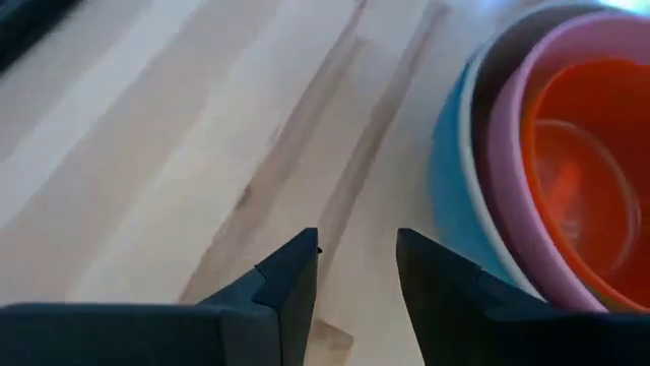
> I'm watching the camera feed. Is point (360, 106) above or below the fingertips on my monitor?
Above
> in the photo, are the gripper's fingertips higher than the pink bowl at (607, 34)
No
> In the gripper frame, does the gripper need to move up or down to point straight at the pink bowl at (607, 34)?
Up
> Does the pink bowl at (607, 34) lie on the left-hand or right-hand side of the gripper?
Right
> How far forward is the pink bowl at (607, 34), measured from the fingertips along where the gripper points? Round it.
Approximately 8 centimetres
